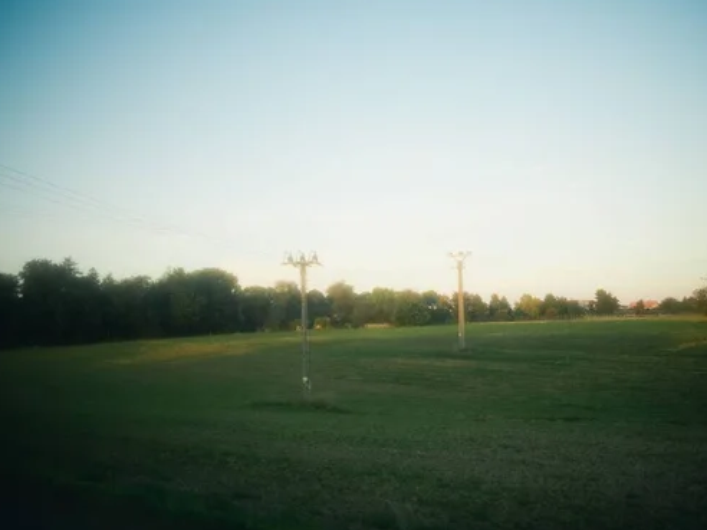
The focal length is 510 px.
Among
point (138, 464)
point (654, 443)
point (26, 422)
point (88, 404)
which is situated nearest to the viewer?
point (138, 464)

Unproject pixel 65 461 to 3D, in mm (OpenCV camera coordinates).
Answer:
(-8121, 5582, 14999)

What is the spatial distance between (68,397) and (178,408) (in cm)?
949

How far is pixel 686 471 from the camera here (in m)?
13.9

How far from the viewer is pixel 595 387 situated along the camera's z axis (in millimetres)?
35209

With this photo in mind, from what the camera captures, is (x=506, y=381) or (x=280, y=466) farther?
(x=506, y=381)

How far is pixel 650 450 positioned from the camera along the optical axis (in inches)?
666

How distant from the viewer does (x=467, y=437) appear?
64.7 feet

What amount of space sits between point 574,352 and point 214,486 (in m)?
55.6

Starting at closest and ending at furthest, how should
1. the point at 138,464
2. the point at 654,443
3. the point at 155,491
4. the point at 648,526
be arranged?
the point at 648,526
the point at 155,491
the point at 138,464
the point at 654,443

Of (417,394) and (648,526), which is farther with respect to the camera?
(417,394)

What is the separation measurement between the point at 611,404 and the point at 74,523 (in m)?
27.9

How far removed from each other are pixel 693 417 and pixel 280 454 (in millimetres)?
20302

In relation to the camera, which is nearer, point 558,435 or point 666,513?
point 666,513

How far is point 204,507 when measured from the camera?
35.2 feet

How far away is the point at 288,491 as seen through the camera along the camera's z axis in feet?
40.2

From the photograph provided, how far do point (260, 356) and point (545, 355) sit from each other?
1387 inches

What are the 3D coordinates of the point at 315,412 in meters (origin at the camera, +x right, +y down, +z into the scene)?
(-2.12, 8.41, 29.26)

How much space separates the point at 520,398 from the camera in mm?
31928

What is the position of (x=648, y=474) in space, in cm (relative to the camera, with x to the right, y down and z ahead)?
(807, 575, 1362)

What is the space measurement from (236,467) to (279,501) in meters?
3.73

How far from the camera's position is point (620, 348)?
61.8 meters

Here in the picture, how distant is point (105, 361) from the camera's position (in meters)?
64.9
